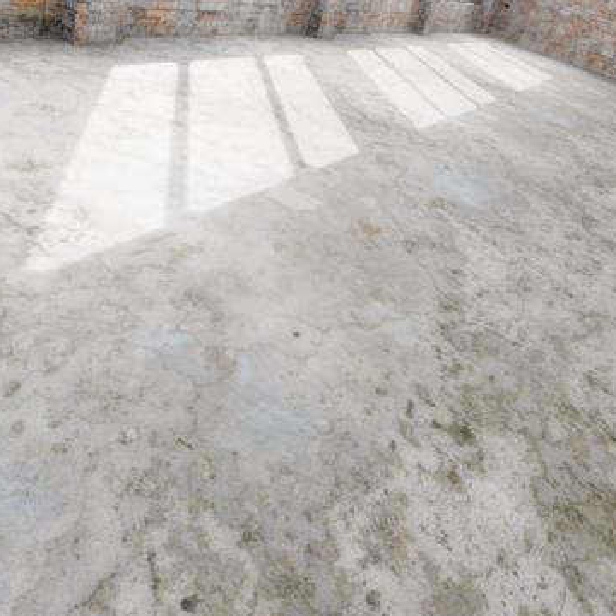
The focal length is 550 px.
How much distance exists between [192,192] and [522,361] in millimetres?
2003

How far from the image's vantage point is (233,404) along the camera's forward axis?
2086 mm

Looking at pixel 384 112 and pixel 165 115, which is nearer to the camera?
pixel 165 115

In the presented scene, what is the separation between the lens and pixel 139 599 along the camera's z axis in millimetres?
1513

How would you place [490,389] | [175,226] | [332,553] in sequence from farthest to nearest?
[175,226], [490,389], [332,553]

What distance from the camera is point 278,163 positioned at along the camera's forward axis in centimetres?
390

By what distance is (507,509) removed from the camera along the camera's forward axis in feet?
7.04

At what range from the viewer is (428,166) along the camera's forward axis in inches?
188

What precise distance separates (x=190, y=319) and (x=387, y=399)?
0.88 meters

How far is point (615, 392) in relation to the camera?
292cm

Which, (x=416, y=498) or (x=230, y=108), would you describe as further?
(x=230, y=108)

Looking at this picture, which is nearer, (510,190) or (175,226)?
(175,226)

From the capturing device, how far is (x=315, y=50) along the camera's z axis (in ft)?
24.2

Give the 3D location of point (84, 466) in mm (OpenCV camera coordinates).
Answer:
(-688, 471, 1717)

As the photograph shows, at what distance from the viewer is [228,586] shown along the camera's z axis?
1617mm

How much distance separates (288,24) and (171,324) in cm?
683

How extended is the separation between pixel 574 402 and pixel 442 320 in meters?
0.67

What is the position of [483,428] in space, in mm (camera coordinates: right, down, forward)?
(699, 464, 2424)

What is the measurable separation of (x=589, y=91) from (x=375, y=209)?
387 inches

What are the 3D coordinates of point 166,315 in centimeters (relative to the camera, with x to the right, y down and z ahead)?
(-61, 2, 232)

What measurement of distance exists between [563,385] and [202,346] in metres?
1.75

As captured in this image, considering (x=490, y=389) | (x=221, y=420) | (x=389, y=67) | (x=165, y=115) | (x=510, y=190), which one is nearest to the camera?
(x=221, y=420)

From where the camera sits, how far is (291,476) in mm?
1943
